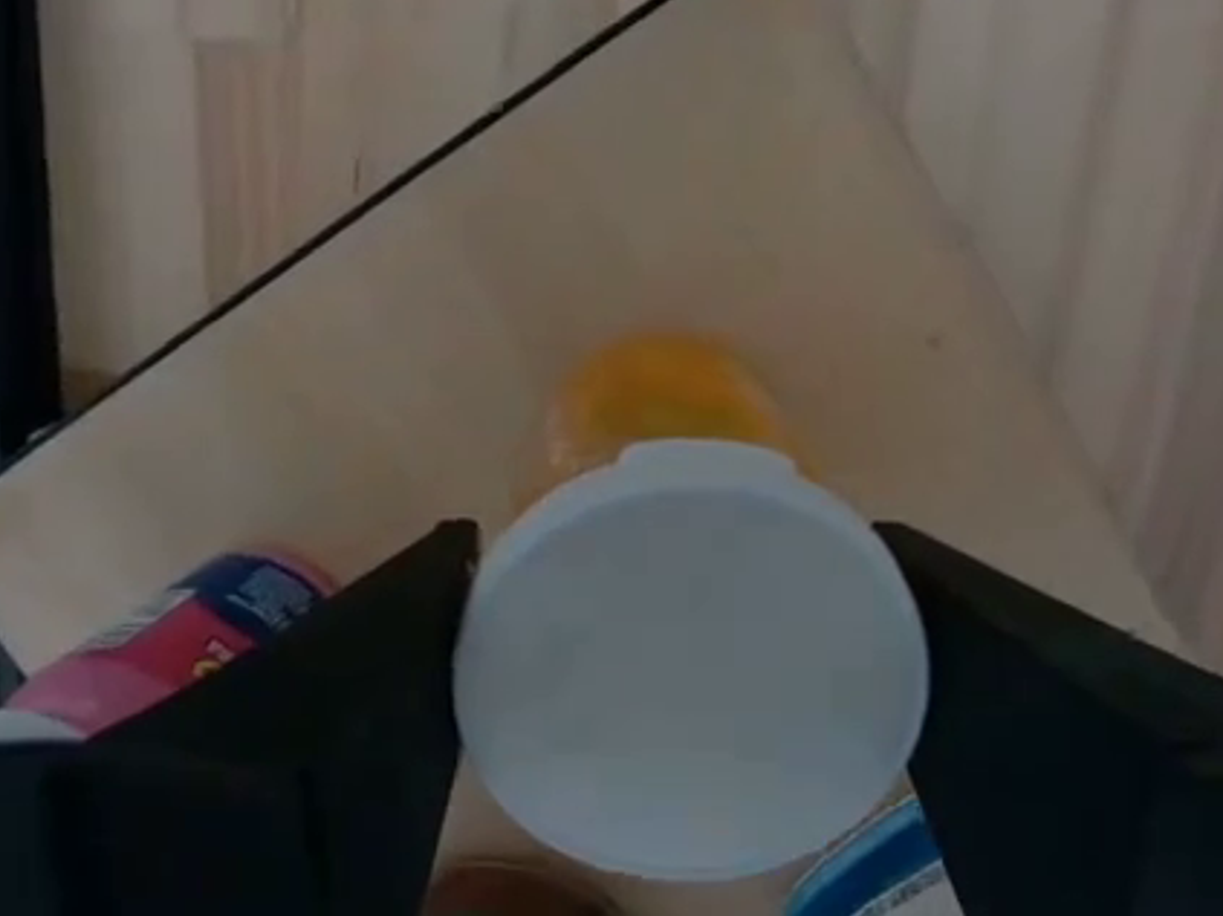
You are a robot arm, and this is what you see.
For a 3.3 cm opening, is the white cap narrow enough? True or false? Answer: false
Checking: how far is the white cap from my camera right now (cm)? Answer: about 8.6 cm
